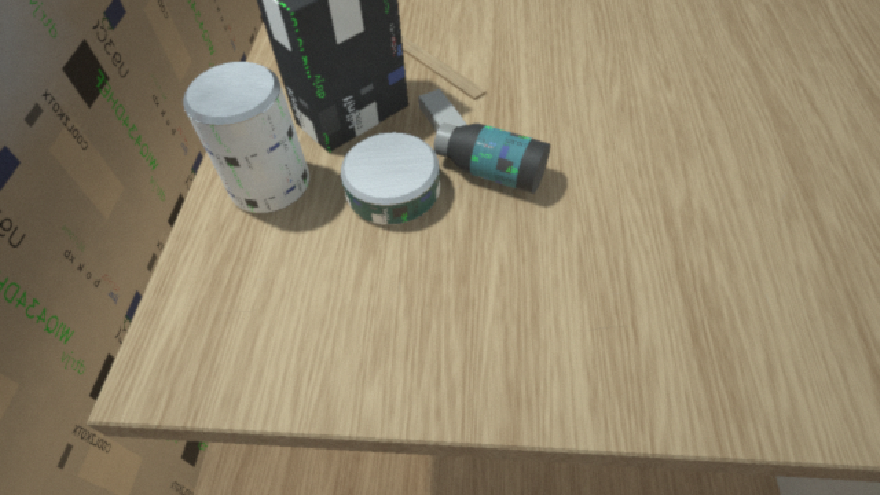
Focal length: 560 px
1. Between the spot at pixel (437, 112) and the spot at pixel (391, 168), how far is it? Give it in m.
about 0.102 m
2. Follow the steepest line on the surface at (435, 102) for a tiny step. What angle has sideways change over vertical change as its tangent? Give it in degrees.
about 89 degrees
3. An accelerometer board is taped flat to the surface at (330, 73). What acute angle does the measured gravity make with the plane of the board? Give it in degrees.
about 0 degrees
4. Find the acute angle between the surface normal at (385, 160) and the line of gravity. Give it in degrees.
about 0 degrees
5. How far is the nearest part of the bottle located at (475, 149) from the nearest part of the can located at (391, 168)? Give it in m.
about 0.005 m
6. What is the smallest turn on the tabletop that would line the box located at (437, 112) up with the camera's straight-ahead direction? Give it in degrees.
about 23 degrees
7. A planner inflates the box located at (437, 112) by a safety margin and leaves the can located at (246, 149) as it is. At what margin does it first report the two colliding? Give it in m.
about 0.129 m
